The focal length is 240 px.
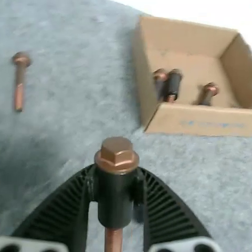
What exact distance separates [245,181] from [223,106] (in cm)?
10.8

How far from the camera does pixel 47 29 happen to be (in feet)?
1.11

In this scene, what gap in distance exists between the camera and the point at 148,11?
1.385 ft

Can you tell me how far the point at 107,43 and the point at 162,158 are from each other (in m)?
0.19

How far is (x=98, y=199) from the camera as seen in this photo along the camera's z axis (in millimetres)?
116

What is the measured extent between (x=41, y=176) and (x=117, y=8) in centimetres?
32.2

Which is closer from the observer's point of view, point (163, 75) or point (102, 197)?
point (102, 197)

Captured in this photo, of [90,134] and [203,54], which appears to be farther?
[203,54]

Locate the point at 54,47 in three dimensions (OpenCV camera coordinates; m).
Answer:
(-0.096, -0.105, 0.320)

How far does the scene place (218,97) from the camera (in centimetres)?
33.4

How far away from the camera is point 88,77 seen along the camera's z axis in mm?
304

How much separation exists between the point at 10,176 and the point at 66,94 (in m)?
0.11

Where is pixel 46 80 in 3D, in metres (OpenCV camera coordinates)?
(-0.094, -0.054, 0.284)

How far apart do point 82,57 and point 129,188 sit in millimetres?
252

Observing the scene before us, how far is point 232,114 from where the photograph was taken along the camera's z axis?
0.26 meters

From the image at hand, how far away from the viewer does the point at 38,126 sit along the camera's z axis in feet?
0.81

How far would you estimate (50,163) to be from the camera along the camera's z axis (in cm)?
22.7

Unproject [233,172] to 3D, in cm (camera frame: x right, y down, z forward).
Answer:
(12.5, 5.4, 27.3)

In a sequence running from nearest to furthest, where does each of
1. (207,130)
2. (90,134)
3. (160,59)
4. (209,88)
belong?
(90,134) → (207,130) → (209,88) → (160,59)

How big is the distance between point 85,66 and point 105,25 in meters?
0.10

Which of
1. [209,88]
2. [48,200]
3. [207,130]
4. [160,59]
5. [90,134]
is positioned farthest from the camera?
[160,59]

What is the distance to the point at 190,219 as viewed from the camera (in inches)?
3.41
